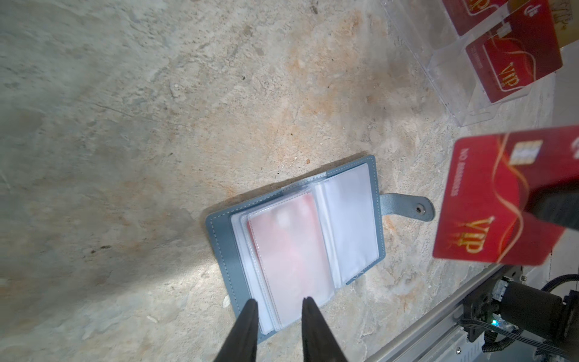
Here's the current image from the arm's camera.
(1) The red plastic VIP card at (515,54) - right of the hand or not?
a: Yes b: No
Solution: a
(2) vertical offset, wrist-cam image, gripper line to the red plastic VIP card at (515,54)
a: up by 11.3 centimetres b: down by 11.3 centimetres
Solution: a
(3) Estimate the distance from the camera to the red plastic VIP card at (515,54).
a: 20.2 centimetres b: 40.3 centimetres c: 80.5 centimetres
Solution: a
